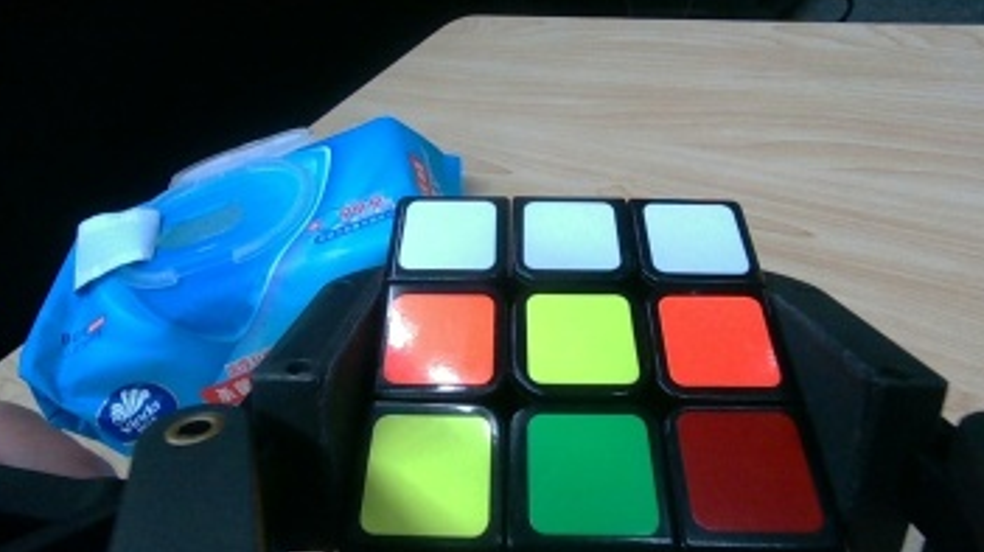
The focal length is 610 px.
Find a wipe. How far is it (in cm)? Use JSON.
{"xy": [155, 332], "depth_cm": 26.6}
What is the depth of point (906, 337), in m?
0.220
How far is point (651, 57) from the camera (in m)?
0.425
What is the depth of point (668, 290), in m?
0.079
